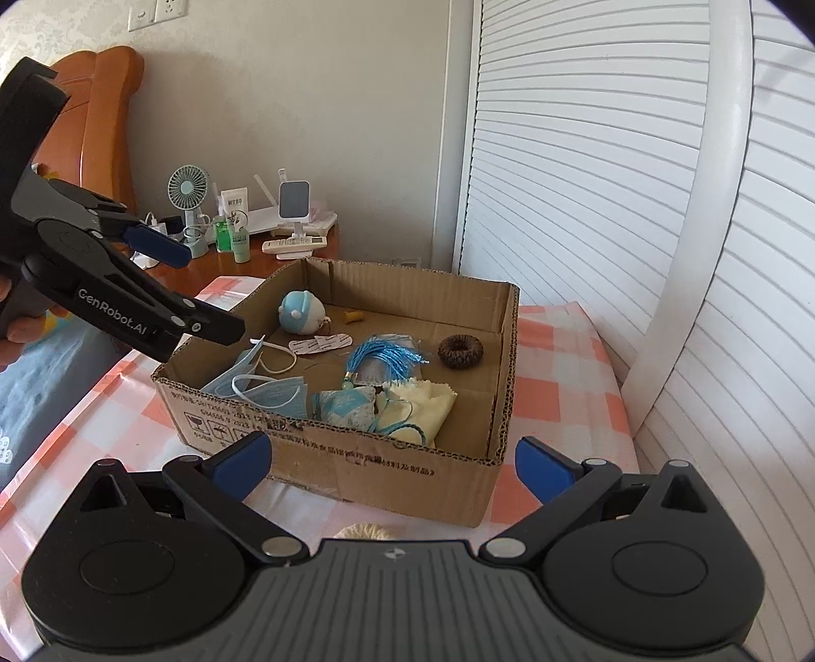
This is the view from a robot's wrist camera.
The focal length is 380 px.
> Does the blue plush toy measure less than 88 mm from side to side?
Yes
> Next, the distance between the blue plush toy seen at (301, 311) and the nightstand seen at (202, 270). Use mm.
472
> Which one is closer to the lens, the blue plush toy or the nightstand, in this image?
blue plush toy
